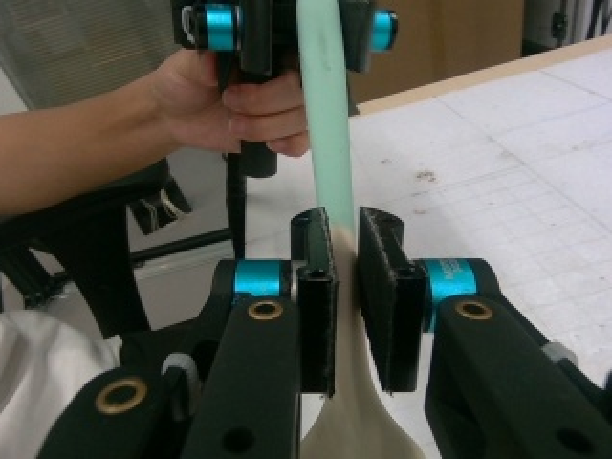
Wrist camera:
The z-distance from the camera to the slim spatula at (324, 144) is 11 centimetres.
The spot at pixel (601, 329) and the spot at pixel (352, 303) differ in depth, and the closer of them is the spot at pixel (352, 303).
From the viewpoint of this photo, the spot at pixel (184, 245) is 155 centimetres away.
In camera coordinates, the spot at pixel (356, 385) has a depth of 10 centimetres.
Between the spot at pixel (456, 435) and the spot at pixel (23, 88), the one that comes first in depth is the spot at pixel (456, 435).
